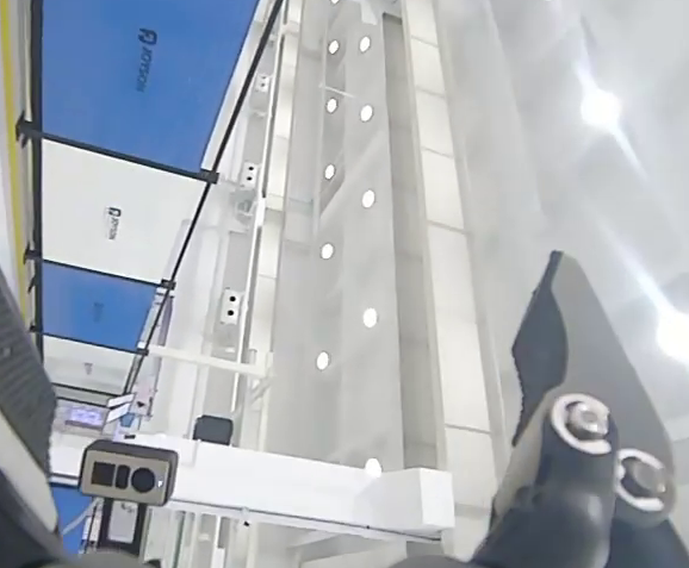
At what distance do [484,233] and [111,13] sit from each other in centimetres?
395.9

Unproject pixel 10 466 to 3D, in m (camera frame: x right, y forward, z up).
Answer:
(-0.047, 0.076, -0.026)

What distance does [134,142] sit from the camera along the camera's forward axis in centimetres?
299.3

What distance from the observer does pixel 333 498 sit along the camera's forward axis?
4.87 metres

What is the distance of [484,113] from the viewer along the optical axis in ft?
18.32

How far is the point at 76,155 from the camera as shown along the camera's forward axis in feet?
9.83

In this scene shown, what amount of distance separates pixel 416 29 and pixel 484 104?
3.995ft

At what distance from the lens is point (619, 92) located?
4.57 m

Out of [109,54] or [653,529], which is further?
[109,54]

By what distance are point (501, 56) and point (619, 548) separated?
6013 millimetres

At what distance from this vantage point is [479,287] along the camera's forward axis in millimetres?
5428

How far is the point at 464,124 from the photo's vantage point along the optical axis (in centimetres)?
576.6

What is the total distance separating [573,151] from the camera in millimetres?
4840

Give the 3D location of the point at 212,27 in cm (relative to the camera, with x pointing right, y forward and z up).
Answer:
(-58.1, 242.0, 115.5)

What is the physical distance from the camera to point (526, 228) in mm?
5089

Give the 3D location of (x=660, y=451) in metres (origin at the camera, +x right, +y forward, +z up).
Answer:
(0.045, 0.089, -0.024)

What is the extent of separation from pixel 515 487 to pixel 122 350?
5.16 m

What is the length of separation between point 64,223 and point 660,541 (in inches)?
152.75

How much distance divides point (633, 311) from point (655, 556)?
4660 millimetres
